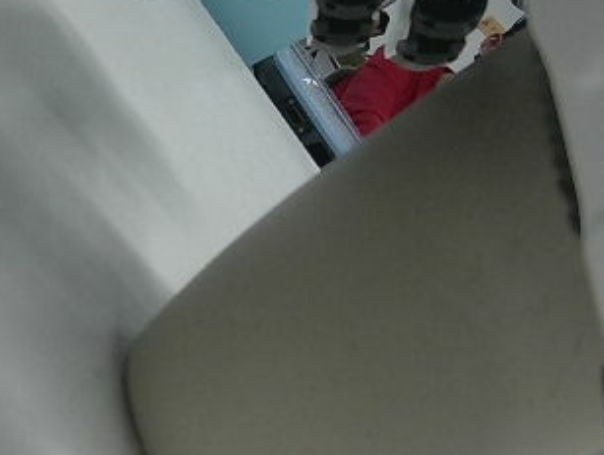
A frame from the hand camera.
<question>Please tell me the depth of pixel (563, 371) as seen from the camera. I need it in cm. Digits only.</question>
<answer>13.9</answer>
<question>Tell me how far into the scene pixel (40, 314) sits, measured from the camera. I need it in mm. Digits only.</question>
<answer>169</answer>
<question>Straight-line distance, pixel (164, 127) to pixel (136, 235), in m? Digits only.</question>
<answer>0.095</answer>
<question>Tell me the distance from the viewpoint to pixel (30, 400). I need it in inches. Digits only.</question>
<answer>5.9</answer>
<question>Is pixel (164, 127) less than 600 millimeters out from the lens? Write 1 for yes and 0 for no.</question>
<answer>1</answer>
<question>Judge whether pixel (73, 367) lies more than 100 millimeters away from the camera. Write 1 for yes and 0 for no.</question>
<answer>1</answer>
